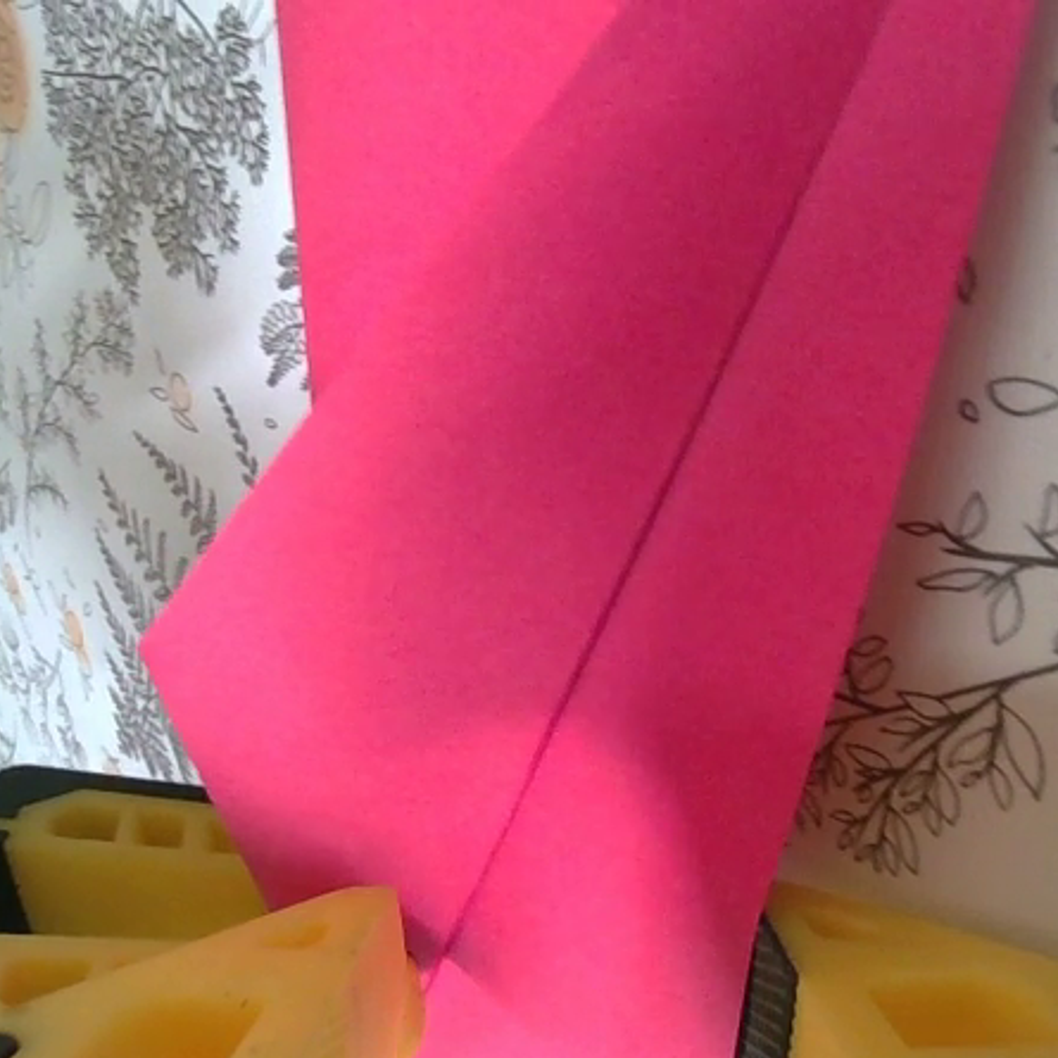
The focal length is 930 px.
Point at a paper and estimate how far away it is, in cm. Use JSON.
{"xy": [483, 652], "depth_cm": 9.3}
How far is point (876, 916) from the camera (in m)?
0.079
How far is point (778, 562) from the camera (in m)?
0.075
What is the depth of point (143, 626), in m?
0.220
